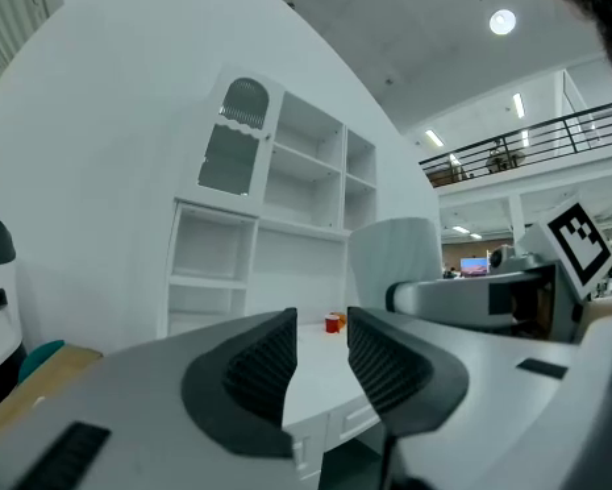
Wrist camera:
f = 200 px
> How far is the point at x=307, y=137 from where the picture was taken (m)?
roughly 1.103 m
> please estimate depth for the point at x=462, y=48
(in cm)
roughly 240.5 cm
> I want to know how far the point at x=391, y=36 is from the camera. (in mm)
roughly 2679 mm
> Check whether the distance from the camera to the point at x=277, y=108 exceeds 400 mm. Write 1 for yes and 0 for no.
1
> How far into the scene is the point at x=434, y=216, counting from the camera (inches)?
roughly 82.9 in
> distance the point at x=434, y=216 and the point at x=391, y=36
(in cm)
roughly 428.9 cm
